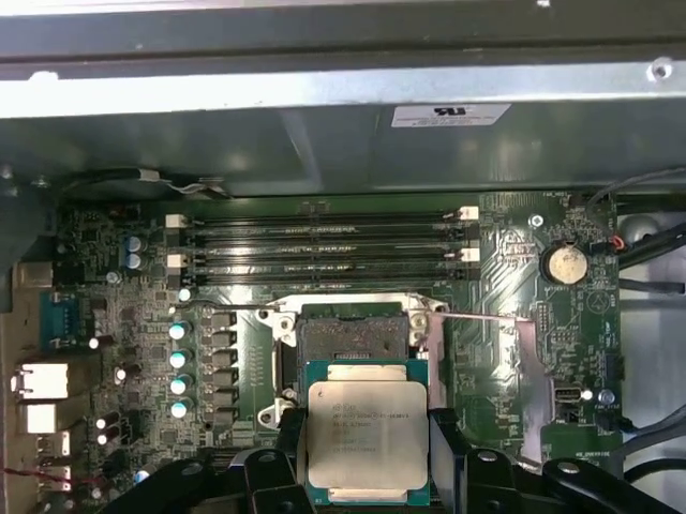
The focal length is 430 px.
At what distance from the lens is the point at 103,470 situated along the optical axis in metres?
0.220

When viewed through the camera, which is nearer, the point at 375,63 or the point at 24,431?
the point at 375,63

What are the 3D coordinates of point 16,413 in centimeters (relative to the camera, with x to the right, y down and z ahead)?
(-15.5, 7.3, 20.1)

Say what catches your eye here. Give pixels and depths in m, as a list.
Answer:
- cpu [368,435]: 0.151 m

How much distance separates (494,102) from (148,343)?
0.213 m

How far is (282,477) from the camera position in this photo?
4.04 inches

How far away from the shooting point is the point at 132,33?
7.9 centimetres

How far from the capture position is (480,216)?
0.227 metres

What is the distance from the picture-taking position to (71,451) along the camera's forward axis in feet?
0.710

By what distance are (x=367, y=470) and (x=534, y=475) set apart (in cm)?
6.1

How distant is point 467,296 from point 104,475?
0.701 feet

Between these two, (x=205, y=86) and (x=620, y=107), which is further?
(x=620, y=107)

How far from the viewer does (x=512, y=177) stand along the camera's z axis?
204 mm

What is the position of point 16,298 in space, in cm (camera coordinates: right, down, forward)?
(-15.7, 1.8, 20.3)

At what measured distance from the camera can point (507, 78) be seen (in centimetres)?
7.9

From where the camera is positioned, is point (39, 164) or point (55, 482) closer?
point (39, 164)

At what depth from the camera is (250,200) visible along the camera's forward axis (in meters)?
0.228
